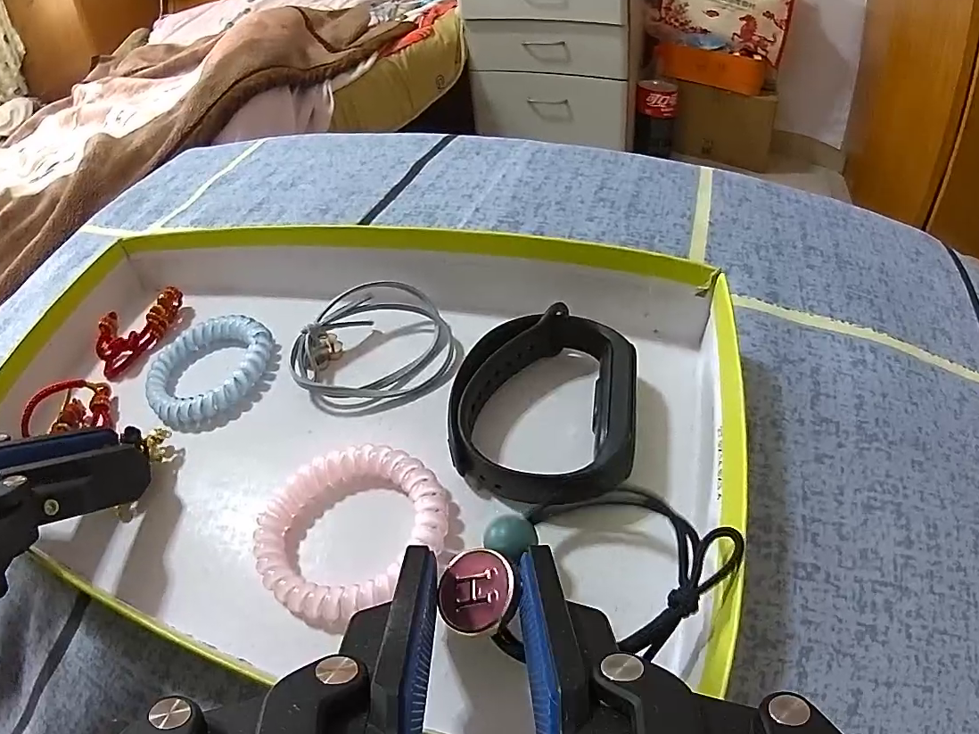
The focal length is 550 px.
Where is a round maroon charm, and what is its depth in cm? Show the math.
Pixel: (474, 590)
Edge pixels: (476, 549), (476, 635)
Apparent span = 635 − 549 = 86 px
True span ≈ 1.8 cm
Depth = focal length × true span / apparent span = 550 × 1.8 / 86 = 11.5 cm
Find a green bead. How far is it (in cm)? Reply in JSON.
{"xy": [509, 534], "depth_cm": 12.7}
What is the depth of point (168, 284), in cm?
23.8
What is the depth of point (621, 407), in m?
0.146
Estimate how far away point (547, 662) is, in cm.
7.7
